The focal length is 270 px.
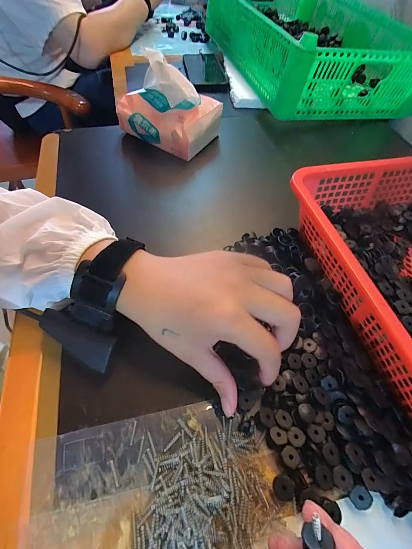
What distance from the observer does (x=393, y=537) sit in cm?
19.4

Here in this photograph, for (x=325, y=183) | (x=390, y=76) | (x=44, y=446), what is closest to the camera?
(x=44, y=446)

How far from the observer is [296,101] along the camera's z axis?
0.430m

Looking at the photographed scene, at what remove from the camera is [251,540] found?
0.583ft

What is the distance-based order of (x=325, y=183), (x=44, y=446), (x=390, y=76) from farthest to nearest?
(x=390, y=76) → (x=325, y=183) → (x=44, y=446)

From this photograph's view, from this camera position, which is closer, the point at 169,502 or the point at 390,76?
the point at 169,502

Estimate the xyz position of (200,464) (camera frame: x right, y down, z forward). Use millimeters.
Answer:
(-5, 130, 191)

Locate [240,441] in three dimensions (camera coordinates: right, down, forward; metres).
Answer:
(0.024, 0.124, 0.208)

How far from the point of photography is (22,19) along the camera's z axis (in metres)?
0.505

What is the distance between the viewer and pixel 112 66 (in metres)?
0.583

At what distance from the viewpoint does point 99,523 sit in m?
0.177

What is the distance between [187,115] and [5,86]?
0.530 m

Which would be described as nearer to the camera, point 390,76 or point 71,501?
point 71,501

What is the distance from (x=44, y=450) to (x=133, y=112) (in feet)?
1.375

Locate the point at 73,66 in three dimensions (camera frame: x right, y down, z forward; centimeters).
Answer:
(-36.0, -56.2, 66.0)

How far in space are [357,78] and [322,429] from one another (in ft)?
2.075

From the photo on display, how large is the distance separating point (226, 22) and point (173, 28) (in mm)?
217

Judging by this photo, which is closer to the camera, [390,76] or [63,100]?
[390,76]

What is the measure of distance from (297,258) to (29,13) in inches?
28.38

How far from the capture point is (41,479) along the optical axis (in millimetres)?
185

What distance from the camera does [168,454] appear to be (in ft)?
0.657

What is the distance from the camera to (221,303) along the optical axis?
174mm

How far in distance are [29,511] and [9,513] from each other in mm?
12
